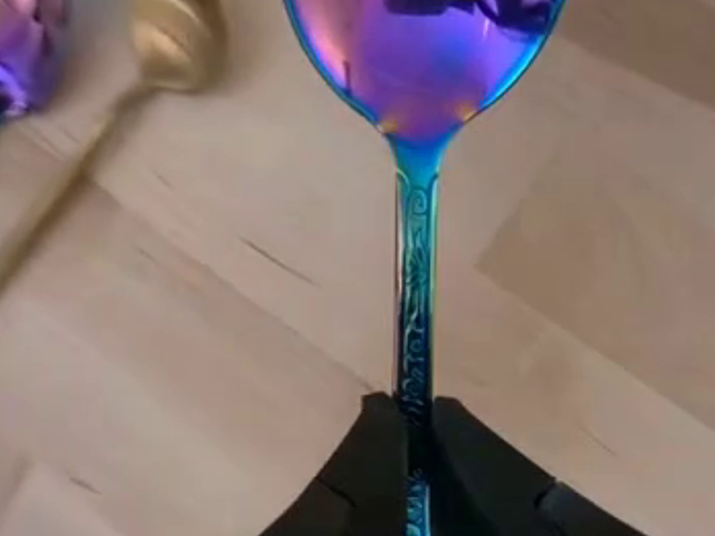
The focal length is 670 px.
> How much larger is the depth of point column 146, row 365 than that of the iridescent purple-blue spoon located at column 423, row 19? No need to be exact.
0.12 meters
> How much larger is the depth of point column 302, row 158 than that of point column 474, row 481? No need to be exact.
0.13 meters
> Is point column 380, row 248 less than 0.3 meters away from where the picture was taken? Answer yes or no.
yes
> depth from camera for point column 703, row 262
No need to be exact.
0.18 meters
